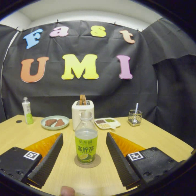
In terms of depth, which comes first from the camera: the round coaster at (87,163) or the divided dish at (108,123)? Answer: That's the round coaster.
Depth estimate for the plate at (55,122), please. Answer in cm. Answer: Close to 53.7 cm.
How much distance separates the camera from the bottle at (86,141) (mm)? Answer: Roughly 197 mm from the viewpoint.
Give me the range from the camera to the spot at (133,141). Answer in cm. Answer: 33.9 cm or so.
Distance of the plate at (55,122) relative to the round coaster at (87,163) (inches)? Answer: Around 16.9 in, point to point.
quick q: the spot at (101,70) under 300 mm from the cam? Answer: no
